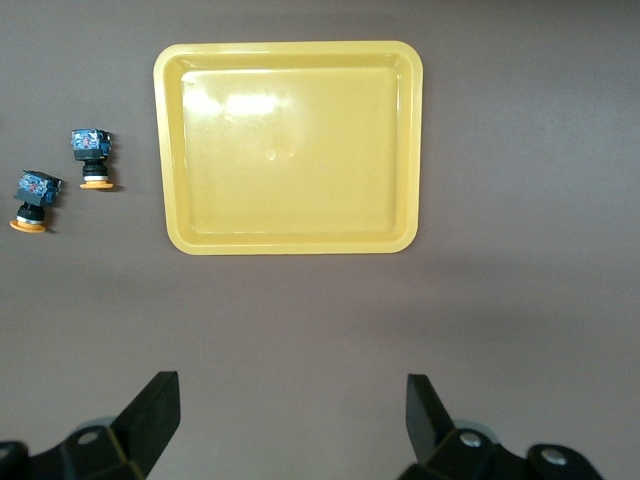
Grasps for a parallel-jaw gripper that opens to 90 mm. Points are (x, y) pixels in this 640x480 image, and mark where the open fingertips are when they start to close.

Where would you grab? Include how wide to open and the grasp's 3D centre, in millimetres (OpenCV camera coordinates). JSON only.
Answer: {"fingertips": [[15, 210], [70, 200]], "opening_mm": 80, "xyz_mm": [-388, -50, 531]}

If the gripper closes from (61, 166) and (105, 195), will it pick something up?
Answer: No

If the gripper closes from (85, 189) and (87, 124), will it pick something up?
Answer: Yes

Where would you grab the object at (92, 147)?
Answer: [[69, 162], [127, 156]]

